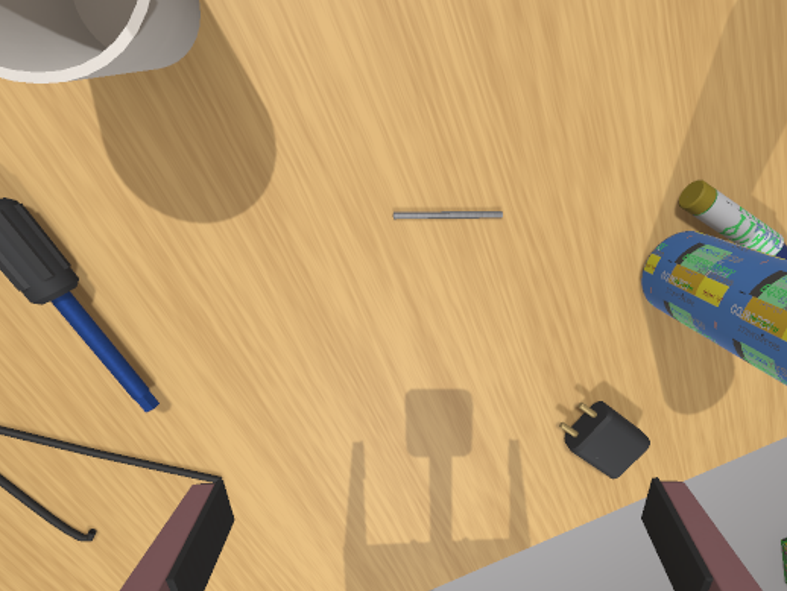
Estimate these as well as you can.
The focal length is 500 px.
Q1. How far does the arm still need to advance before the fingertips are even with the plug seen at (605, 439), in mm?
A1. 188 millimetres

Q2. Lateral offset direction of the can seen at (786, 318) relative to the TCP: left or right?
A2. Right

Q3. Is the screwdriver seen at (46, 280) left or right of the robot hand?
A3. Left

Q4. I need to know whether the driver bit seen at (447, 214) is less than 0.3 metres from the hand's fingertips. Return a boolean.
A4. True

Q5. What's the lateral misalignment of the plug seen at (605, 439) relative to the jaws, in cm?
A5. Right 11.9 centimetres

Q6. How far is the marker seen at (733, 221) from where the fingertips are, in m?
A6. 0.280 metres

